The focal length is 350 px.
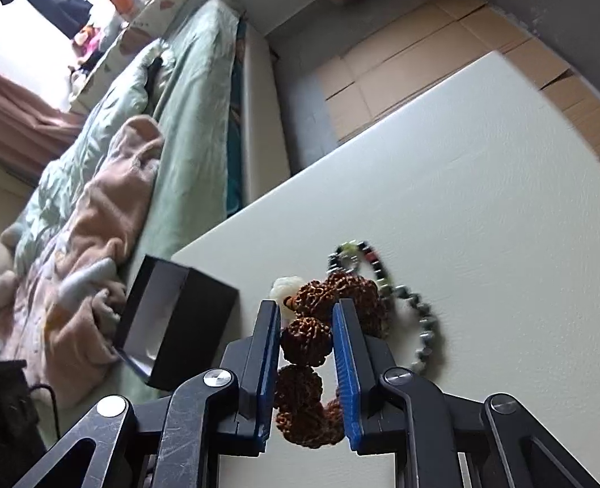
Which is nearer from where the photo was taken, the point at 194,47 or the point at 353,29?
the point at 194,47

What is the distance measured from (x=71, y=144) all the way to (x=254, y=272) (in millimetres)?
1992

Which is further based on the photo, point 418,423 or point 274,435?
point 274,435

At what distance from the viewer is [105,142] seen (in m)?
0.792

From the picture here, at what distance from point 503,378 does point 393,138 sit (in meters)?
0.206

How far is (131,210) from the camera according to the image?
54.1 cm

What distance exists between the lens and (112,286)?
1.528ft

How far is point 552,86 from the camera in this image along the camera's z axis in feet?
1.965

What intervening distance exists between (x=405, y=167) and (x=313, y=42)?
4.515 ft

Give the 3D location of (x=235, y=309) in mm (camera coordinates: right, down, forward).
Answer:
(-61, 62, 320)

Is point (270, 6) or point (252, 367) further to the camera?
point (270, 6)

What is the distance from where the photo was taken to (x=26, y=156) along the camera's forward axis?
5.525ft

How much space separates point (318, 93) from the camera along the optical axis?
1171 millimetres

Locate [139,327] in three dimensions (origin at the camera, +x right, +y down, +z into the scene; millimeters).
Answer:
(-176, 94, 349)

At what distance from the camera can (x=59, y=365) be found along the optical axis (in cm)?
40.6

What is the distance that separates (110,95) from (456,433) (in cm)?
111.4

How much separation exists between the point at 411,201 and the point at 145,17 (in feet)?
5.648

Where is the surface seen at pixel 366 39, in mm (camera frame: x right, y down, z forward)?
(250, -768, 1139)

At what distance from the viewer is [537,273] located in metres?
0.167

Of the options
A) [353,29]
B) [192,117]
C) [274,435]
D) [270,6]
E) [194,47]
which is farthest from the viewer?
[270,6]

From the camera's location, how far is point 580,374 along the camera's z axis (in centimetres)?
12.8

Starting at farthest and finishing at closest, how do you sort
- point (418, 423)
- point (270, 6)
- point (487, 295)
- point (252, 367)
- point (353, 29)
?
point (270, 6), point (353, 29), point (487, 295), point (252, 367), point (418, 423)

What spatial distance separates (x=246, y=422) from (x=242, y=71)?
1.133m
